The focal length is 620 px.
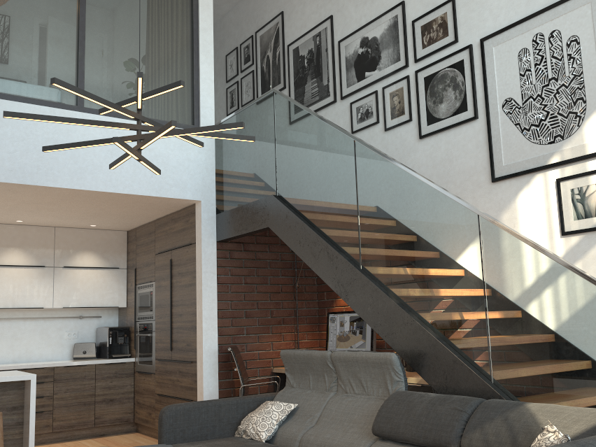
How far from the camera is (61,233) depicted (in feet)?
23.9

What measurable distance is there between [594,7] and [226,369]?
4.30 m

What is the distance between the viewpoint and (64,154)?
212 inches

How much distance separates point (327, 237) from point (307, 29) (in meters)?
3.41

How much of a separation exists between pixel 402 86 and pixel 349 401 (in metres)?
3.06

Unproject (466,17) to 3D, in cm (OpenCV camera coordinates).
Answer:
(141, -173, 521)

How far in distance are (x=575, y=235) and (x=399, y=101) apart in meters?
2.19

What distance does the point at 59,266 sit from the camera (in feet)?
23.7

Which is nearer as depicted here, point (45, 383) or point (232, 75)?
point (45, 383)

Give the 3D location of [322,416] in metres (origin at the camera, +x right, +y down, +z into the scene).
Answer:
(0.16, 1.28, 4.09)

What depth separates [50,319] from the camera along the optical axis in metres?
7.38

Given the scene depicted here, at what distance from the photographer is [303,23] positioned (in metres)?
7.24

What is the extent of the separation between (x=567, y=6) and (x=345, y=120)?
2542 millimetres

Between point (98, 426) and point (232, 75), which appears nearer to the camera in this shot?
point (98, 426)

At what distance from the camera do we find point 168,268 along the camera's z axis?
663 cm

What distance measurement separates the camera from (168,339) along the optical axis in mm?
6514

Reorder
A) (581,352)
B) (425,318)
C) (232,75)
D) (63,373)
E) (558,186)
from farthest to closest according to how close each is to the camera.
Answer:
1. (232,75)
2. (63,373)
3. (558,186)
4. (425,318)
5. (581,352)

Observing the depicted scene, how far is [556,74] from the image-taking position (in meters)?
4.46

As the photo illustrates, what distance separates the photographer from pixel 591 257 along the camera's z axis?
4.17 meters

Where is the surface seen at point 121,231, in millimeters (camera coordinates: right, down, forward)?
(-2190, 105, 7702)

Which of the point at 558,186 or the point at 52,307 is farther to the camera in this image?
the point at 52,307

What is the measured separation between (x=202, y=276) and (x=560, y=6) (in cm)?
379

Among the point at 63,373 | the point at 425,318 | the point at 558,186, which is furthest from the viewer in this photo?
the point at 63,373
